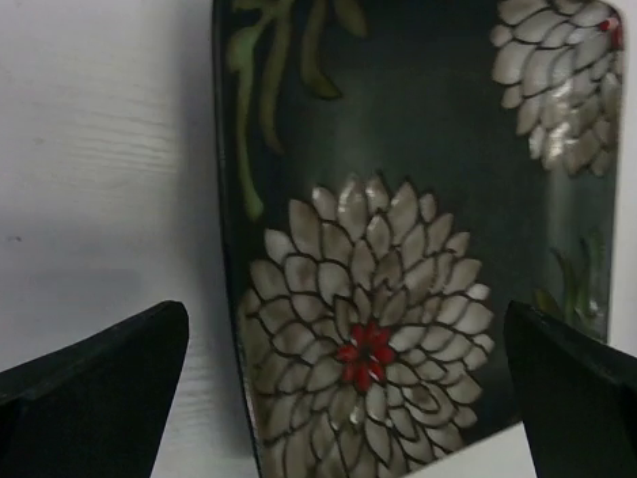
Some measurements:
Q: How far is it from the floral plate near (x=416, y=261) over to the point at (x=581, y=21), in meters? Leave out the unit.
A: 0.122
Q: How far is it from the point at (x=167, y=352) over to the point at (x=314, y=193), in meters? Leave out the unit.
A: 0.076
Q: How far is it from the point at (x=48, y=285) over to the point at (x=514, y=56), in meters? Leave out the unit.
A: 0.189
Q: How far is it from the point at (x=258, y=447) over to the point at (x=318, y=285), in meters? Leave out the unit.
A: 0.059
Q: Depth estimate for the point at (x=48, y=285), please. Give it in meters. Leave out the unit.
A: 0.163
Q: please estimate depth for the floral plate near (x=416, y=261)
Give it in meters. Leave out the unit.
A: 0.214
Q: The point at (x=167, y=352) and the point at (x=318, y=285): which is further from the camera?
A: point at (x=318, y=285)
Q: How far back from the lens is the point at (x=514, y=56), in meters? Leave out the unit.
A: 0.211
